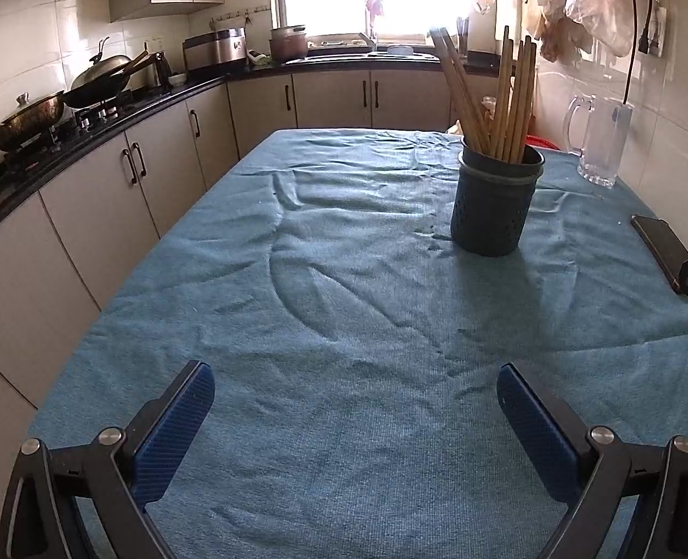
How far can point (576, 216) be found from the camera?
1.176 ft

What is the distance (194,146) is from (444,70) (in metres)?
1.30

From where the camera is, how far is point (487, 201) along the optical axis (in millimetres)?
272

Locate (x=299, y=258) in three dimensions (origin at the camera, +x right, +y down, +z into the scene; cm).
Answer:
(-4.2, -1.9, 31.2)

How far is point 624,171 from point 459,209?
643mm

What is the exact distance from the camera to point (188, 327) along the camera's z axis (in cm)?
25.2

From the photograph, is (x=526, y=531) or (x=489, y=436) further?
(x=489, y=436)

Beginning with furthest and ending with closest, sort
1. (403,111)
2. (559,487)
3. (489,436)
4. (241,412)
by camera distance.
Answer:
(403,111) > (241,412) > (489,436) > (559,487)

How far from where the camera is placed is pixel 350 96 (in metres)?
1.38

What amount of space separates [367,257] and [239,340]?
14.0 centimetres

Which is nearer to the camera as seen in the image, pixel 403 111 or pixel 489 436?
pixel 489 436

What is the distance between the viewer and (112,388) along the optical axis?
204mm

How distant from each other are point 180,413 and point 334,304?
0.617 ft

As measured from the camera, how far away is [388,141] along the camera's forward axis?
1.830ft

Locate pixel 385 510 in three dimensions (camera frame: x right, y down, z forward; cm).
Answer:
(2.0, 12.3, 14.7)

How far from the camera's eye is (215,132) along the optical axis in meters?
1.41

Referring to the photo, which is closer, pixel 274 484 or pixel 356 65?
pixel 274 484

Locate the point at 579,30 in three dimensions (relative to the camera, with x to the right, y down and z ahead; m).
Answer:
(0.679, -0.718, 0.581)

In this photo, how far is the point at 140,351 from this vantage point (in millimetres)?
232

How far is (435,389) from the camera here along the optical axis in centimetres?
20.6

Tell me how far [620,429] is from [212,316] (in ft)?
1.07

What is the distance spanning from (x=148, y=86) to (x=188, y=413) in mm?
1999

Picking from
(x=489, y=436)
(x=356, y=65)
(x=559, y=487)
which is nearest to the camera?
(x=559, y=487)
